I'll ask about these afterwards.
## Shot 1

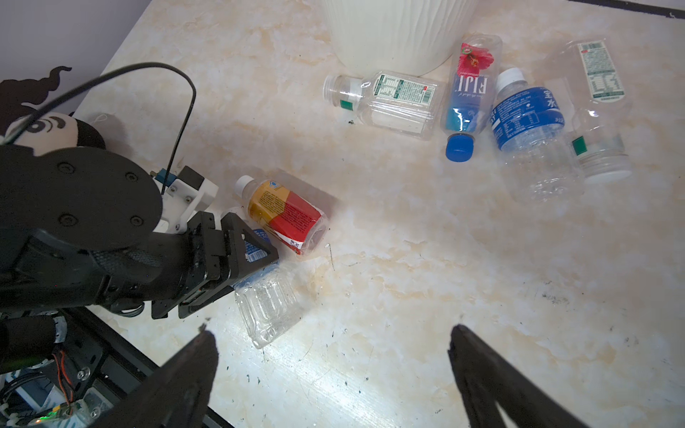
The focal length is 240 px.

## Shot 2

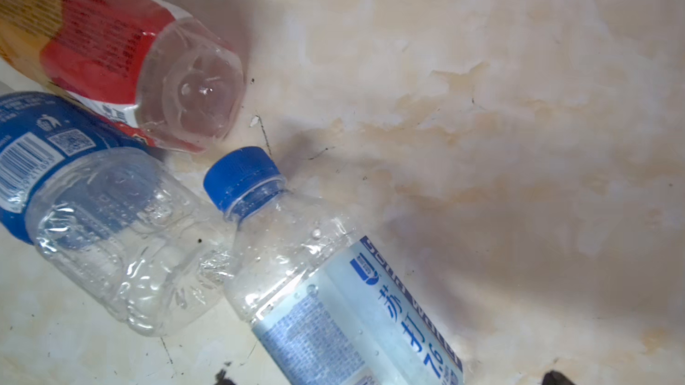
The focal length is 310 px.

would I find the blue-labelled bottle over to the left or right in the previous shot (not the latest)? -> right
